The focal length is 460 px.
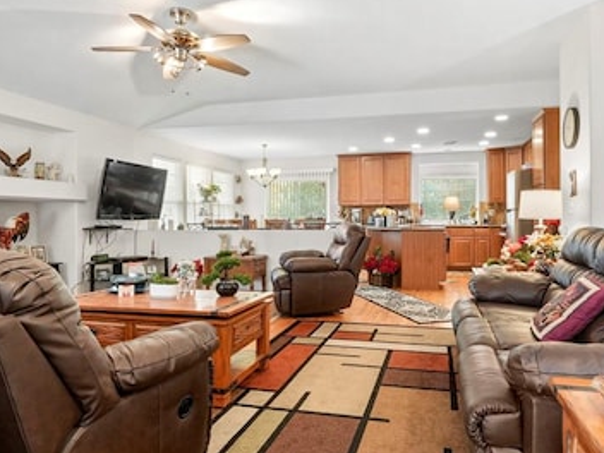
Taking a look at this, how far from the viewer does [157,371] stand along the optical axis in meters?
1.47

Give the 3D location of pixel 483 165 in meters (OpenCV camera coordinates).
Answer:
(3.71, -1.25, 9.16)

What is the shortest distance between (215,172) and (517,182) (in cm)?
601

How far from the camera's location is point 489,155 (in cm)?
883

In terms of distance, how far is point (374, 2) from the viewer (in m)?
3.42

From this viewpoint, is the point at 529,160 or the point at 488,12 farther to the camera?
the point at 529,160

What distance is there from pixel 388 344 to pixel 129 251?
454 centimetres

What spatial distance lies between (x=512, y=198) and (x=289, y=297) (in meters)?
4.58

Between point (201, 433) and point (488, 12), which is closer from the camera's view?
point (201, 433)

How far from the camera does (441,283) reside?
6587mm

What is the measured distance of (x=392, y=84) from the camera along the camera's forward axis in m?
5.27

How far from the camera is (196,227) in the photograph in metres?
8.77

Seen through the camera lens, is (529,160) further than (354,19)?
Yes

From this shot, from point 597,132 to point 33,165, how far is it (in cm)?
598

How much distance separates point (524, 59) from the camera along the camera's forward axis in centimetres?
438

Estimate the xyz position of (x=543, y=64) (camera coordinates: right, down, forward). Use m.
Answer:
(2.47, -1.66, 4.52)

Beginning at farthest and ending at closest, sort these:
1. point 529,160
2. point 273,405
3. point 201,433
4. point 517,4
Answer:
point 529,160
point 517,4
point 273,405
point 201,433

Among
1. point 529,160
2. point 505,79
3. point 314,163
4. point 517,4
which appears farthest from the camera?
point 314,163

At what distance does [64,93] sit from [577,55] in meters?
5.18

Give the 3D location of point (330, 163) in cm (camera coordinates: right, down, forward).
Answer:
(65, -140, 1015)

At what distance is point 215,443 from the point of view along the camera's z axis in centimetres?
215

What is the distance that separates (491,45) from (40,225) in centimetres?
578

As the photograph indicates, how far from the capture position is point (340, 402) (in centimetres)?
256
